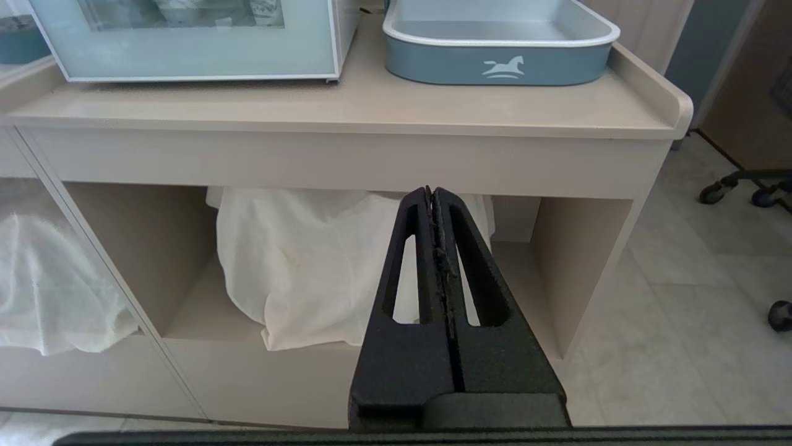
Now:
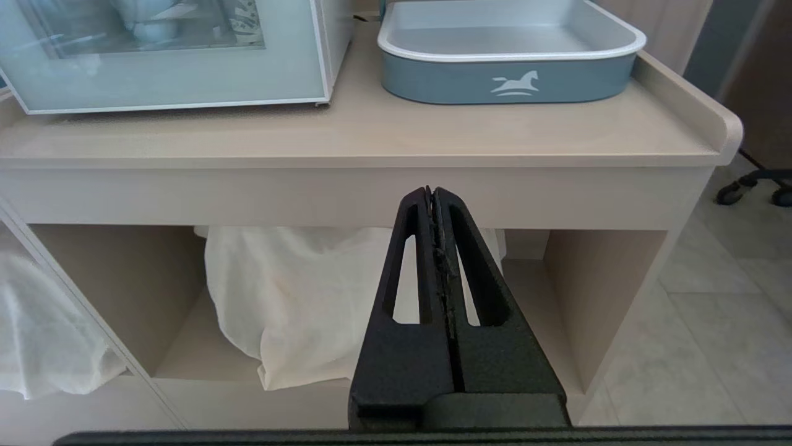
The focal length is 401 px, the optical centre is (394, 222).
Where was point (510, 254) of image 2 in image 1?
[500, 235]
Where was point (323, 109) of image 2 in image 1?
[333, 86]
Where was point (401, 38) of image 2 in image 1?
[404, 25]
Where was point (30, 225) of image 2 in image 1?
[64, 183]
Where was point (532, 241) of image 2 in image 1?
[520, 223]
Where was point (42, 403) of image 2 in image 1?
[57, 359]
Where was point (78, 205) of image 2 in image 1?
[111, 164]
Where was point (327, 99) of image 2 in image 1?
[336, 76]
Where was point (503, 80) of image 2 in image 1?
[493, 64]
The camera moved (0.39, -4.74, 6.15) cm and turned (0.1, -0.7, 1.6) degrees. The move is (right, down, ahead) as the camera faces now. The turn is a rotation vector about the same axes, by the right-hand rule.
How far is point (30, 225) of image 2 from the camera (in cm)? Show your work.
Match in image 1: (64, 183)
Lens distortion: small
With the camera's turn undone = (64, 183) rotated by (-0.1, 0.7, -1.6) degrees = (71, 193)
Shift in x = 71 - 30 = 41 px
Pixels from centre = 71 - 394 = -323 px
Depth = (focal length × move right - pixels from centre × move ahead) / shift = (401 × 0.39 - (-323) × 6.15) / 41 = (156.39 - (-1986.45)) / 41 = 2142.84 / 41 = 52.3 cm
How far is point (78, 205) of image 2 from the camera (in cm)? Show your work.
Match in image 1: (111, 164)
Lens distortion: small
With the camera's turn undone = (111, 164) rotated by (-0.1, 0.7, -1.6) degrees = (117, 173)
Shift in x = 117 - 78 = 39 px
Pixels from centre = 117 - 394 = -277 px
Depth = (focal length × move right - pixels from centre × move ahead) / shift = (401 × 0.39 - (-277) × 6.15) / 39 = (156.39 - (-1703.55)) / 39 = 1859.94 / 39 = 47.7 cm
